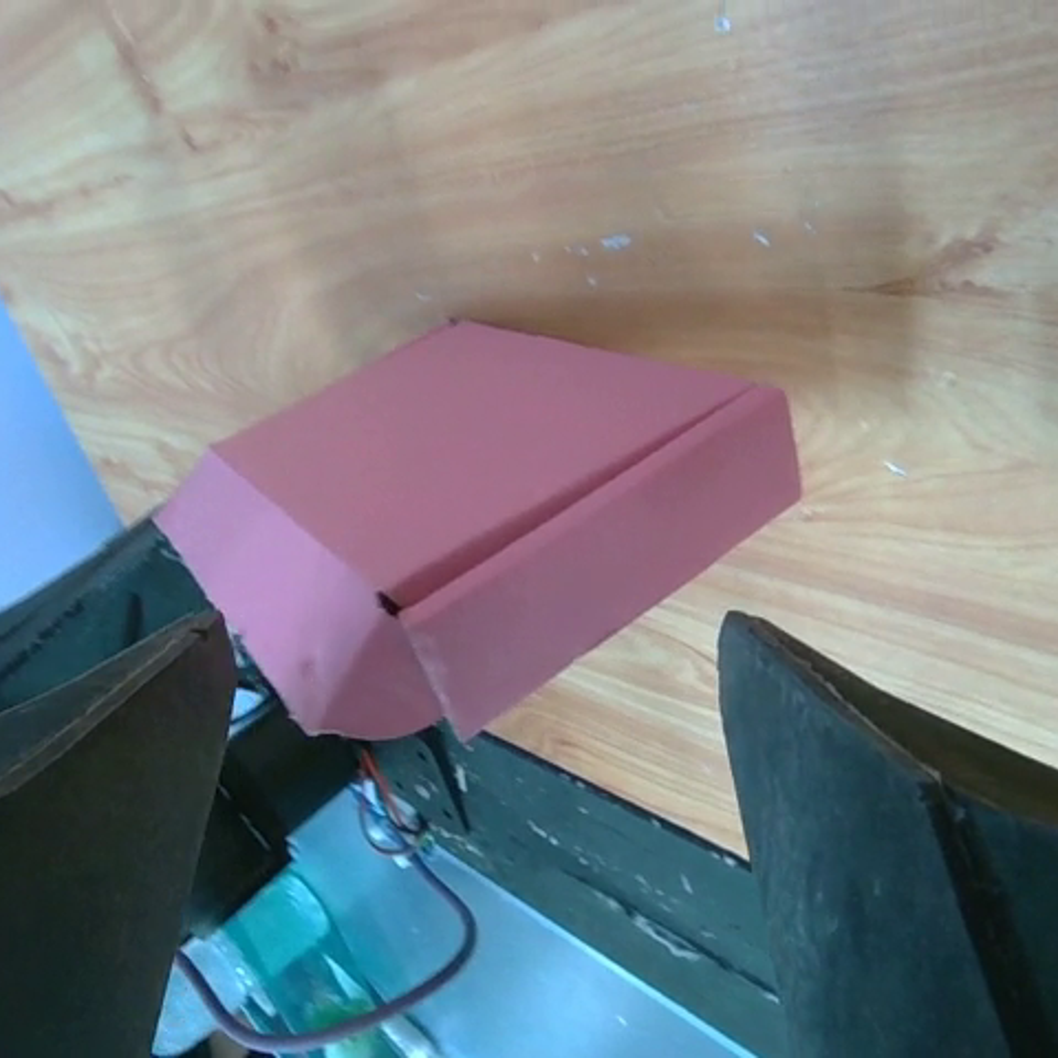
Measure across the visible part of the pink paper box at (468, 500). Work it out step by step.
True size ≈ 10.0 cm
Edge pixels: (253, 654), (661, 364)
Size in pixels = sqrt((661 - 253)^2 + (654 - 364)^2) = 501 px
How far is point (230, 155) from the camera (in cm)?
31.4
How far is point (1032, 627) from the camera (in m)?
0.190
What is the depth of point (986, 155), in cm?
15.0
